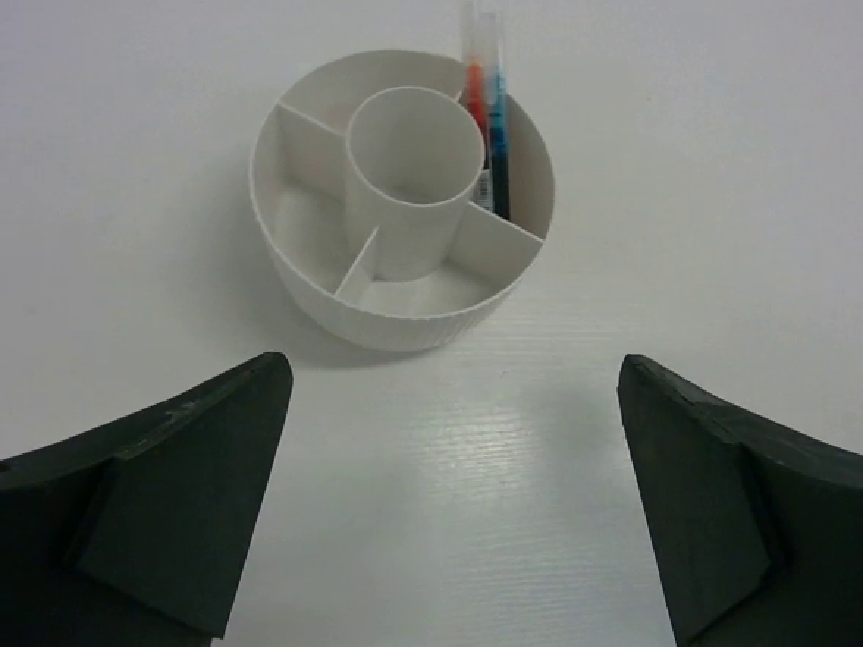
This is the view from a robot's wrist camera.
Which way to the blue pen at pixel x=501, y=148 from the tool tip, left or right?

Right.

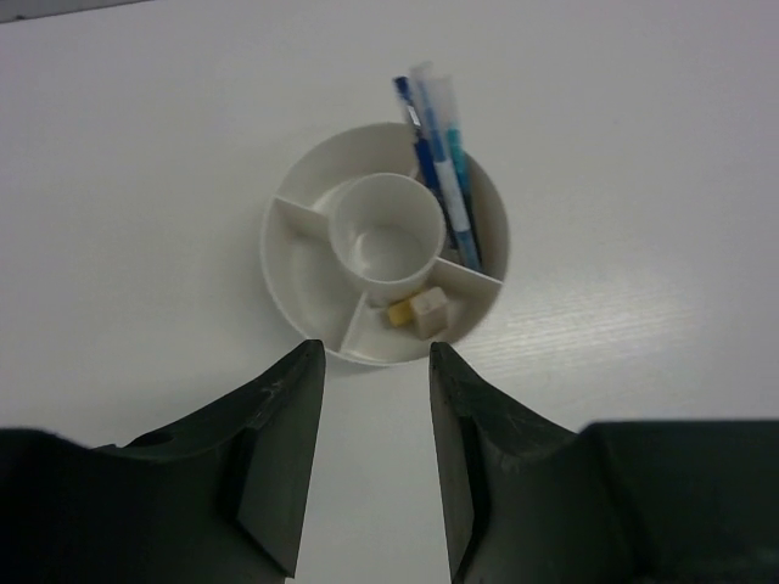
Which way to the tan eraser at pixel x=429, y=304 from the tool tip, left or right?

Right.

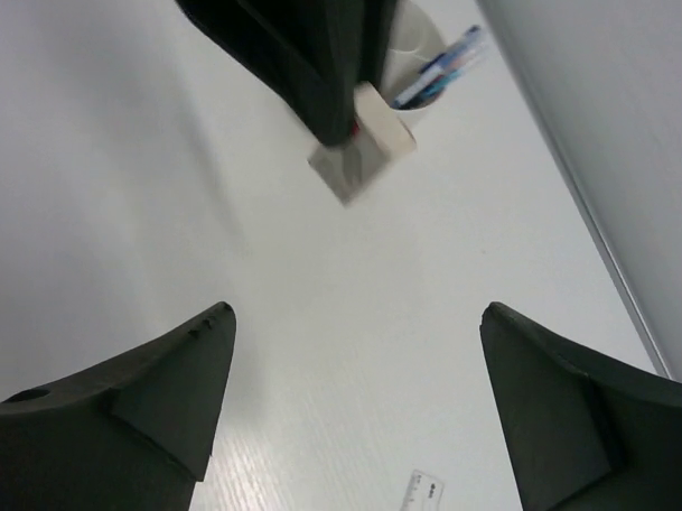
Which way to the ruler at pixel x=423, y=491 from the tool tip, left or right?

Right.

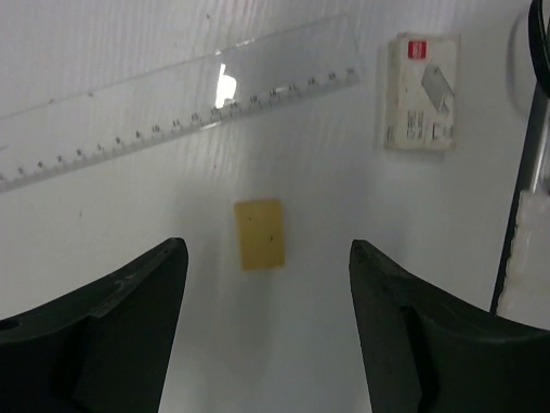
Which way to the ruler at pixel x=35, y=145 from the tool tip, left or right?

Left.

